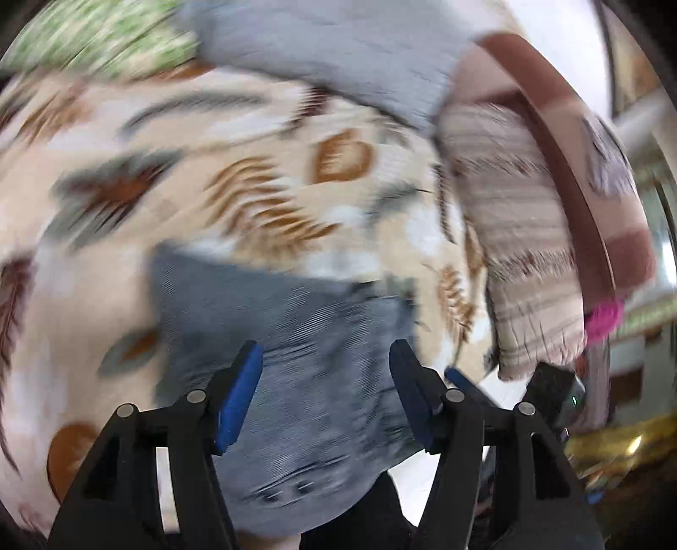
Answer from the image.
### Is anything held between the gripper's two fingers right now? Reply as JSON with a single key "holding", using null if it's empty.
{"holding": null}

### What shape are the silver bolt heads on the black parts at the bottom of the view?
Small and round

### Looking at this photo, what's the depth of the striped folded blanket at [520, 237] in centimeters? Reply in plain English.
The depth of the striped folded blanket at [520, 237] is 48.5 cm.

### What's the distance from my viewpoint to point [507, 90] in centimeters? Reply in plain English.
Point [507, 90] sits 52.7 cm from the camera.

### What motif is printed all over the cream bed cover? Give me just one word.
Leaves

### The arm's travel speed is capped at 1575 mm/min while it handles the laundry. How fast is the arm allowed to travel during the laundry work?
The arm may travel at up to 1575 mm/min.

